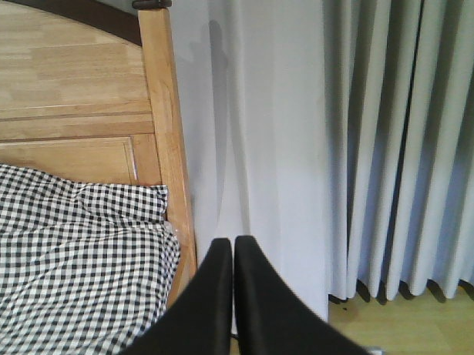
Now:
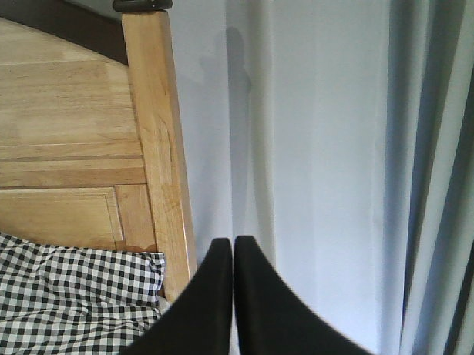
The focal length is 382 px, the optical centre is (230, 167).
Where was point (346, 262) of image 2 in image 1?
[300, 194]
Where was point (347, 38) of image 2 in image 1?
[295, 28]
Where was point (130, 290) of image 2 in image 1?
[143, 211]
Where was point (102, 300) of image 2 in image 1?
[124, 217]
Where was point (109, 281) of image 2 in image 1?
[128, 204]
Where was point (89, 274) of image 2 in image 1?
[113, 200]
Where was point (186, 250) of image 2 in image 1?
[183, 183]
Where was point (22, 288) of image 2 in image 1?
[67, 206]
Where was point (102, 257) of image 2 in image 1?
[121, 189]
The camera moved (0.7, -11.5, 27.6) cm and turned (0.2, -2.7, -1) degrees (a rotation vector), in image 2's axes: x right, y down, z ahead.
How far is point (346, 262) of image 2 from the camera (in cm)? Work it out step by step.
Match in image 1: (300, 194)
Lens distortion: small
Corrected for the turn = (300, 194) rotated by (-0.2, 2.7, 1) degrees = (318, 197)
Shift in y = 197 - 262 = -65 px
Pixels from centre = 197 - 167 = 30 px
Depth = (focal length * move down - pixels from centre * move ahead) / shift = (382 * (-11.5) - 30 * 27.6) / (-65) = (-4393 - 828) / (-65) = -5221 / (-65) = 80.3 cm
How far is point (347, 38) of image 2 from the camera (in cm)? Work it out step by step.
Match in image 1: (295, 28)
Lens distortion: small
Corrected for the turn = (295, 28) rotated by (-0.2, 2.7, 1) degrees = (316, 30)
Shift in x = 316 - 347 = -31 px
Pixels from centre = 316 - 230 = 86 px
Depth = (focal length * move right - pixels from centre * move ahead) / shift = (382 * 0.7 - 86 * 27.6) / (-31) = (267.4 - 2373.6) / (-31) = -2106.2 / (-31) = 67.9 cm
